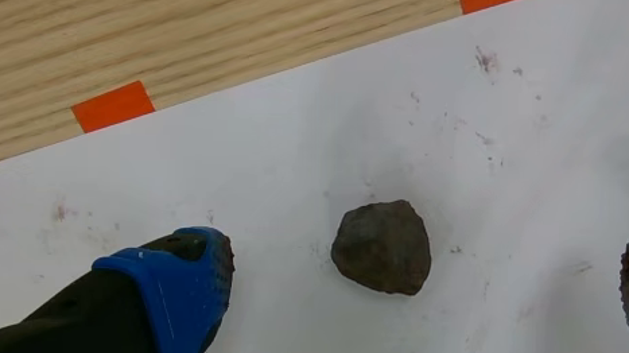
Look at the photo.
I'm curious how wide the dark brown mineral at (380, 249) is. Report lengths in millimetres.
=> 25 millimetres
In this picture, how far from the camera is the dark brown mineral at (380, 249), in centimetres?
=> 13.0 centimetres
